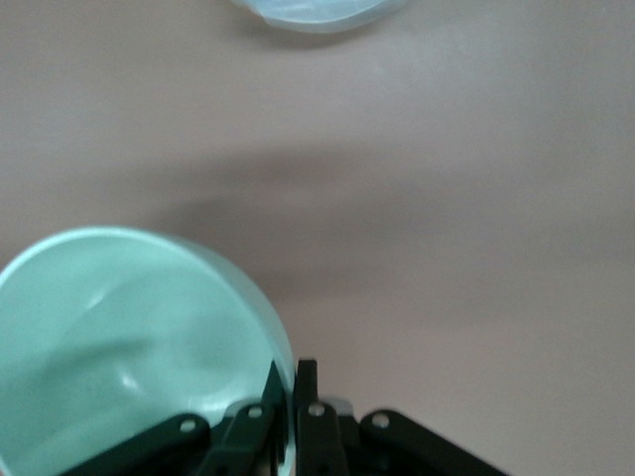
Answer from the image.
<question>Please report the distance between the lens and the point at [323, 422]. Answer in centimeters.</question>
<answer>11.0</answer>
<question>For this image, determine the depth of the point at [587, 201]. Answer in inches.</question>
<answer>11.4</answer>
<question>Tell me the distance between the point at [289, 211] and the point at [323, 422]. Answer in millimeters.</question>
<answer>213</answer>
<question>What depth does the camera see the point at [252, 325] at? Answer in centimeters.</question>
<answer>18.7</answer>
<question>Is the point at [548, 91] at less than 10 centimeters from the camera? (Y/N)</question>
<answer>N</answer>
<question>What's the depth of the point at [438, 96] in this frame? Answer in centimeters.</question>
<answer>27.5</answer>
